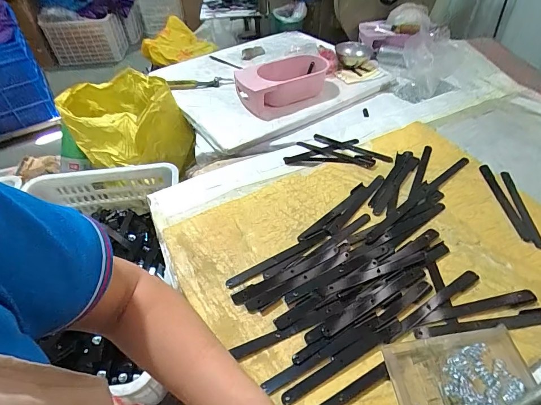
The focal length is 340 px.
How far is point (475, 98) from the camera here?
100.9 cm

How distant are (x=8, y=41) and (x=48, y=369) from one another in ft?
9.162

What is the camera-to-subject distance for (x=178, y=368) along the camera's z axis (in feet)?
1.004

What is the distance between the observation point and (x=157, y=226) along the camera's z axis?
2.379 feet

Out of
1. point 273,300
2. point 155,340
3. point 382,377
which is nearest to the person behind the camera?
point 155,340

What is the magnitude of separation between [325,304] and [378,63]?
3.323ft

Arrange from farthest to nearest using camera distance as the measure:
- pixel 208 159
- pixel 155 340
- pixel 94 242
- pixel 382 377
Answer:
pixel 208 159, pixel 382 377, pixel 155 340, pixel 94 242

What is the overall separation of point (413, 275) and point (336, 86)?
2.405 ft

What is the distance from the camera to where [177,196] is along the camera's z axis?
0.798m

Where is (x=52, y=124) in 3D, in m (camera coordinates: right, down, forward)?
(-1.571, -0.560, 2.436)

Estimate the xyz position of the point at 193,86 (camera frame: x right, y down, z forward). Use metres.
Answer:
(-0.252, -0.380, 1.104)

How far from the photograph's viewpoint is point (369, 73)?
118.9 cm

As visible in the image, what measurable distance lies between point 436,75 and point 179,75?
37.06 inches

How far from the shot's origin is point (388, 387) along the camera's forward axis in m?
0.488

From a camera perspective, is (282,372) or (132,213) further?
(132,213)

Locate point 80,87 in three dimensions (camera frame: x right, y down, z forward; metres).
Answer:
(-0.676, -0.411, 1.201)

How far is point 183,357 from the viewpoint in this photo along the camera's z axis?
305 millimetres

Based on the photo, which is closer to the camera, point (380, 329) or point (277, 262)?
point (380, 329)

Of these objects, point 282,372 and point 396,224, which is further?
point 396,224

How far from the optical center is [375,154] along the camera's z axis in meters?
0.858

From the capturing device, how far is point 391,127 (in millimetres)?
974

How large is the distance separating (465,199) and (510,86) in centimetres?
58.7
